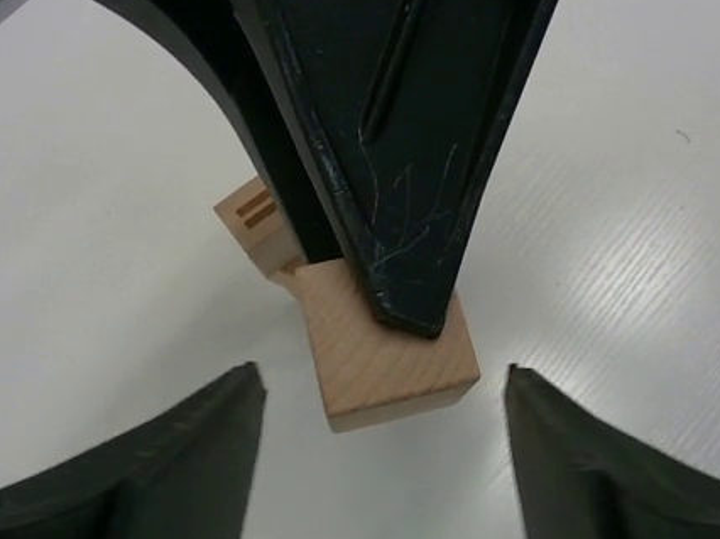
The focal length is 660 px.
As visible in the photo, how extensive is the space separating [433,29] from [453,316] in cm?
5.4

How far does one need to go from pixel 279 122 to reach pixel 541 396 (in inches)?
3.33

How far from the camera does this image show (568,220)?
0.39 metres

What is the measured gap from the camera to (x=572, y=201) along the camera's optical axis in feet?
1.30

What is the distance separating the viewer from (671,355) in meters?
0.35

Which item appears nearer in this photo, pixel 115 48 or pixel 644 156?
pixel 644 156

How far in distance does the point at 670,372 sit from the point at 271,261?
0.22 metres

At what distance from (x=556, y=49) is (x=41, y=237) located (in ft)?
1.20

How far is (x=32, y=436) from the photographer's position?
40.4 centimetres

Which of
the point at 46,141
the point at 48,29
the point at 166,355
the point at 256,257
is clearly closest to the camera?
the point at 256,257

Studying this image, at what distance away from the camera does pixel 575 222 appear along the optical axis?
0.39 m

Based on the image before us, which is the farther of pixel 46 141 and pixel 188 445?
pixel 46 141

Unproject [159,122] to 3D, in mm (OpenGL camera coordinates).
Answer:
(-139, 102, -478)

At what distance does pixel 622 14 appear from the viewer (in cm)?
44.0

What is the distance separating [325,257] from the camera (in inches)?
5.96

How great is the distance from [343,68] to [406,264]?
0.122 ft

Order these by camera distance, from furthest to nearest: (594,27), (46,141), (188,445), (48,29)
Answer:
(48,29) > (46,141) > (594,27) > (188,445)

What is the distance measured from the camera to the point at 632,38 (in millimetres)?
432

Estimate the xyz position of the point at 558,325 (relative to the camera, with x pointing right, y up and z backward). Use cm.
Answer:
(11.3, -3.2, -36.9)

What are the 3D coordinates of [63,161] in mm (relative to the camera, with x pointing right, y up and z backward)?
(-206, 75, -481)

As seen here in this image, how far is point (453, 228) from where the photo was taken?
0.399ft

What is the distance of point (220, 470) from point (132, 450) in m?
0.03
